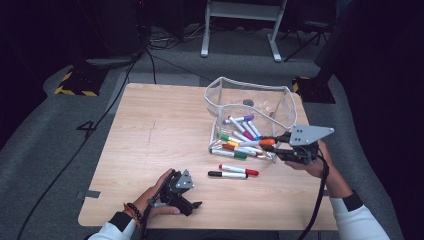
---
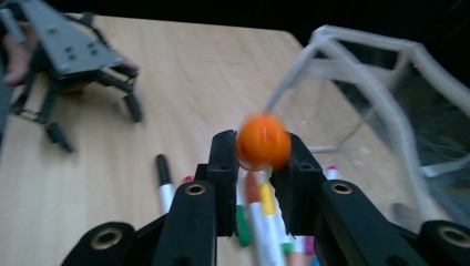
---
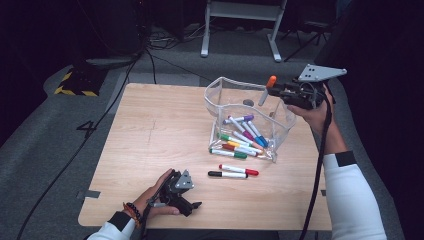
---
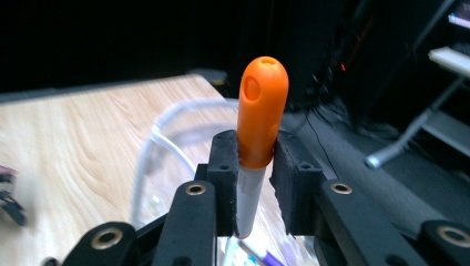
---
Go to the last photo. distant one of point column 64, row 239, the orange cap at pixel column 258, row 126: point column 64, row 239
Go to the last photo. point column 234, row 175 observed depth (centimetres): 7
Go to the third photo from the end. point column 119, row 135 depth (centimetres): 33
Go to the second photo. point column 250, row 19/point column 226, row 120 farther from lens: point column 250, row 19
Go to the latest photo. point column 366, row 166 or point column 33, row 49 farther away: point column 366, row 166
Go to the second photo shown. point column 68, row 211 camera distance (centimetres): 26
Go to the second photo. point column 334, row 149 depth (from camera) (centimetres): 43
